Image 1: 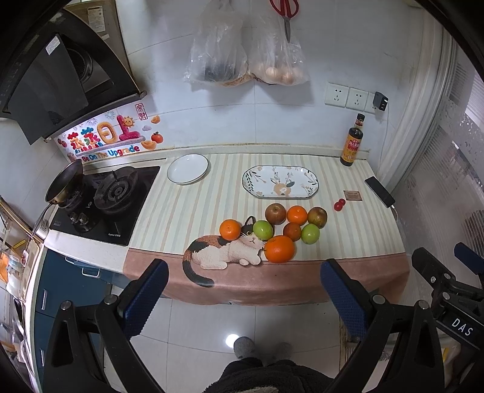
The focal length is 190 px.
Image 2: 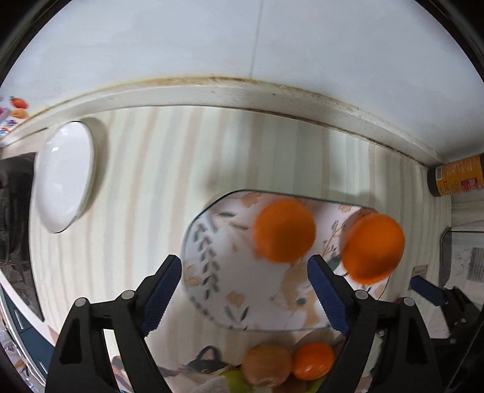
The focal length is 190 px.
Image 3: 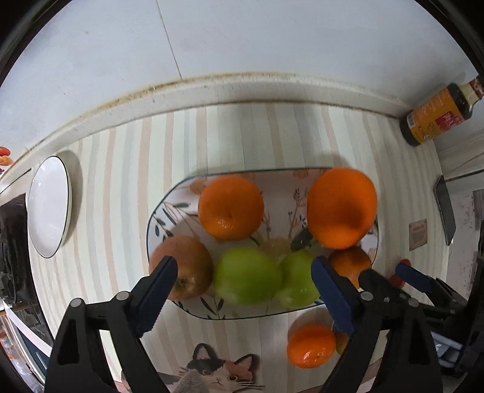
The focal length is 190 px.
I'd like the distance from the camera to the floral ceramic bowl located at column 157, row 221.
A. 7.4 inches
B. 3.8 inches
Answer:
A.
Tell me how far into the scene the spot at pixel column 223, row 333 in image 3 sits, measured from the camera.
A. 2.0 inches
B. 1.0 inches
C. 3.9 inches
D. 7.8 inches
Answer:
D.
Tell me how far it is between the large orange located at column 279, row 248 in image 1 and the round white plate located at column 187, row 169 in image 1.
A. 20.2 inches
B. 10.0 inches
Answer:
A.
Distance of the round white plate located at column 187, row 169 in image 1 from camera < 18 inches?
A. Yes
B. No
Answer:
B.
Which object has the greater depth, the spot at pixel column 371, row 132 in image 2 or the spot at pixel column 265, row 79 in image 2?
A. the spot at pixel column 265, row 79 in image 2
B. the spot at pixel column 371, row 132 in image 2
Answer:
B.
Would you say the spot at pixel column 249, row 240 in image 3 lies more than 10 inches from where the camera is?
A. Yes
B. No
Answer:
B.
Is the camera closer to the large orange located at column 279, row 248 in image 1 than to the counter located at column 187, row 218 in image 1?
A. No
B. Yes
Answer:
B.
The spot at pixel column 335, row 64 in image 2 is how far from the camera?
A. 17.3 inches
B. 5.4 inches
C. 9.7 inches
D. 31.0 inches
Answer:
B.
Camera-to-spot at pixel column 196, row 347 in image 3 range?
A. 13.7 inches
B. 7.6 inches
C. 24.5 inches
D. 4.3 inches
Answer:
B.
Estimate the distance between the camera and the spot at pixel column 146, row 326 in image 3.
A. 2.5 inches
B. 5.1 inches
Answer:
A.
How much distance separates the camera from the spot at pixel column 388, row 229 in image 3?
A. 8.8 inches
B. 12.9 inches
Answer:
A.
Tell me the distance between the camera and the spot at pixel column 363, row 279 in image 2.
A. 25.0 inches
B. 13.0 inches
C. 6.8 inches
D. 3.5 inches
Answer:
C.
